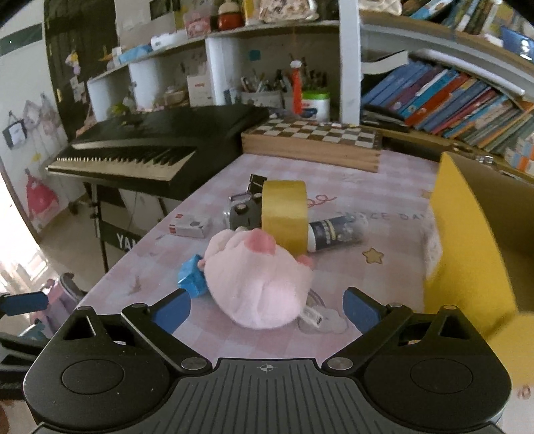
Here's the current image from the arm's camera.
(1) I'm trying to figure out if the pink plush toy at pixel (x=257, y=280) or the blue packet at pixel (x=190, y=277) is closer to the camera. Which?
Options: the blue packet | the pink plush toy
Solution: the pink plush toy
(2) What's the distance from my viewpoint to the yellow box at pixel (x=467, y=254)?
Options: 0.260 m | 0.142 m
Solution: 0.142 m
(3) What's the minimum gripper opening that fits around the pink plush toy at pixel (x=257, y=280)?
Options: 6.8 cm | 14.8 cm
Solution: 6.8 cm
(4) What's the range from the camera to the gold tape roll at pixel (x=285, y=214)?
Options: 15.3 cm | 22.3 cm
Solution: 22.3 cm
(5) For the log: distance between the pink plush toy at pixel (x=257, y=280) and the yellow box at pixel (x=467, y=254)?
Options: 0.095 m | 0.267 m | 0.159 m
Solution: 0.159 m
